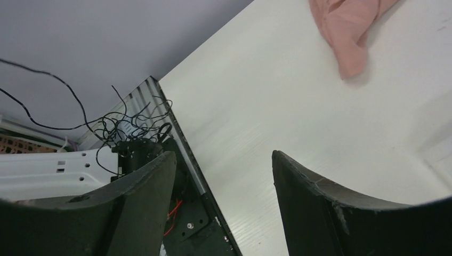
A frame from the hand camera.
Prompt: remaining gripper advance to the pink cloth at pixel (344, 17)?
(A) 18 centimeters
(B) 30 centimeters
Response: B

Prompt: Is the pink cloth on the left or right of the gripper as seen in the photo?
(A) right
(B) left
Response: A

